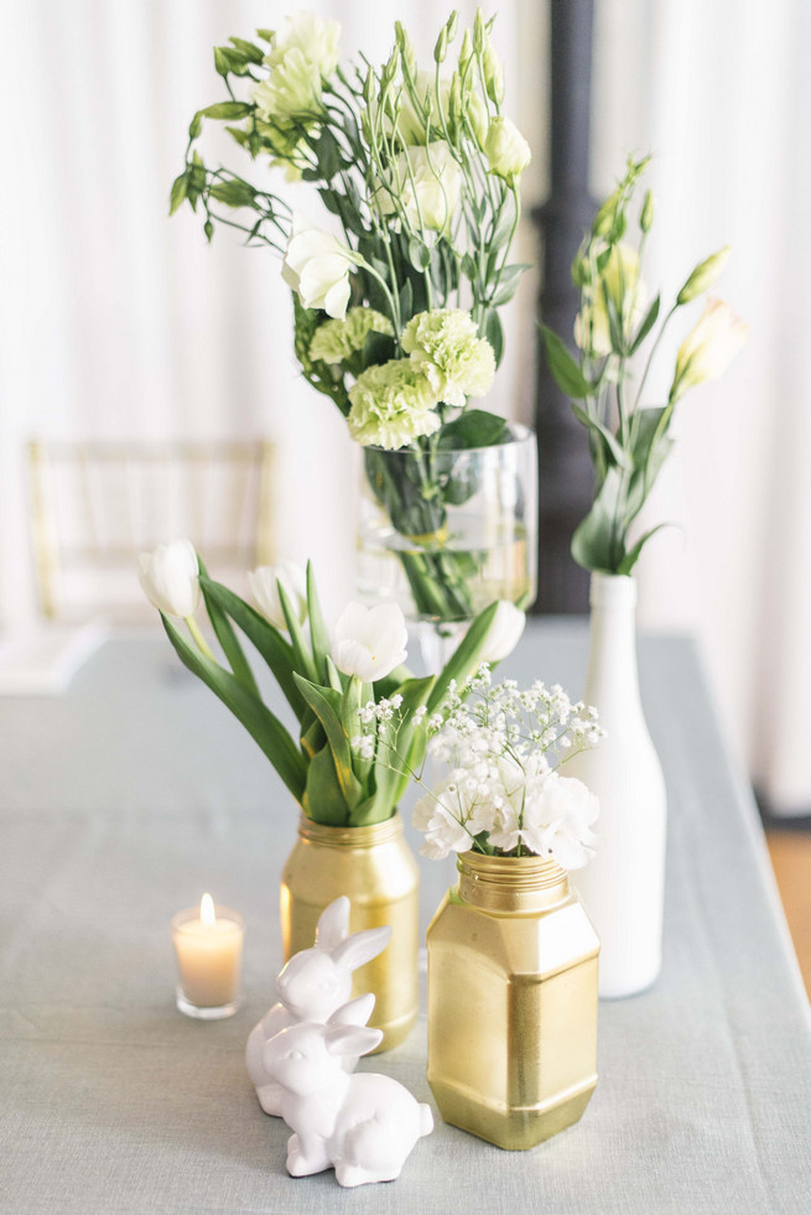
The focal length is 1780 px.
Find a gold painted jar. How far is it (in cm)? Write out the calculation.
Pixel: (510, 1001)
Endpoints: (510, 857), (513, 1147)
Size in the image = sqrt((513 - 510)^2 + (1147 - 857)^2) = 290 px
Real size: about 17.9 cm
Depth = focal length * real size / size in the image = 1780 * 17.9 / 290 = 109.9 cm
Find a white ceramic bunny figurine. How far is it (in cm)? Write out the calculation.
Pixel: (317, 990)
Endpoints: (258, 1096), (349, 905)
Size in the image = sqrt((349 - 258)^2 + (1096 - 905)^2) = 212 px
Real size: about 13.0 cm
Depth = focal length * real size / size in the image = 1780 * 13.0 / 212 = 109.2 cm
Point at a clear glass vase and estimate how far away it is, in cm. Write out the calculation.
Pixel: (450, 528)
Endpoints: (360, 595), (536, 458)
Size in the image = sqrt((536 - 360)^2 + (595 - 458)^2) = 223 px
Real size: about 16.9 cm
Depth = focal length * real size / size in the image = 1780 * 16.9 / 223 = 134.9 cm
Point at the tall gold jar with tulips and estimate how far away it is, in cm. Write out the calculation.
Pixel: (327, 741)
Endpoints: (268, 566), (412, 1023)
Size in the image = sqrt((412 - 268)^2 + (1023 - 566)^2) = 479 px
Real size: about 32.2 cm
Depth = focal length * real size / size in the image = 1780 * 32.2 / 479 = 119.7 cm
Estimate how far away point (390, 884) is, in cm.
119.0
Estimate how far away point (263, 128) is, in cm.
122.1
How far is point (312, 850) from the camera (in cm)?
119.5
